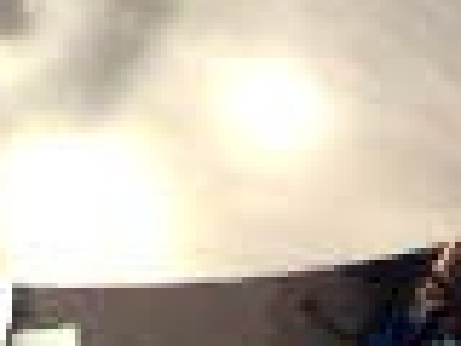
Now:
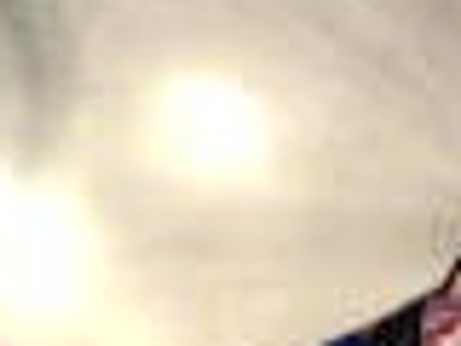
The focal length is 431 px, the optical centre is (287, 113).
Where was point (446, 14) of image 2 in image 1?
out of view
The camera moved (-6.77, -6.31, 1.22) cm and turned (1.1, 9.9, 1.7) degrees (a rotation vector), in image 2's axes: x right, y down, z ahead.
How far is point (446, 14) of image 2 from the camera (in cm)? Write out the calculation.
Match in image 1: out of view, so can't triangulate
Estimated depth ≈ 35.3 cm
